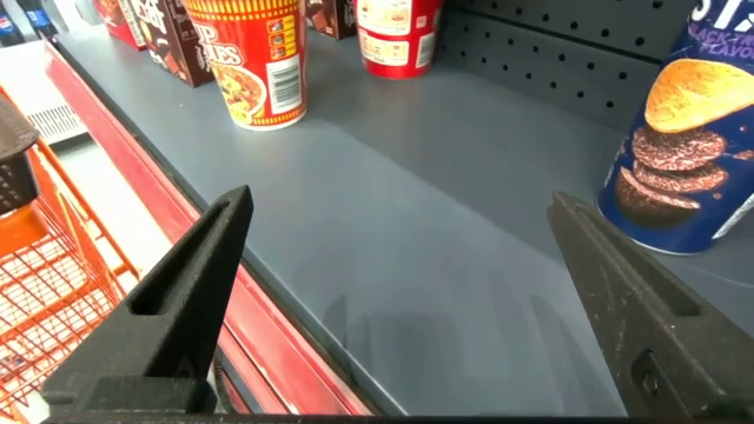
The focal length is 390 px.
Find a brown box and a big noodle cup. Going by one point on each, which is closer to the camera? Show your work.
Brown box: at (166, 25), depth: about 31.9 cm
Big noodle cup: at (396, 22), depth: about 35.8 cm
Depths: 31.9 < 35.8
Closer: brown box
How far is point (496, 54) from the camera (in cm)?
37.9
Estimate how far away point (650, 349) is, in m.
0.08
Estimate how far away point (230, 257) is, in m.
0.10
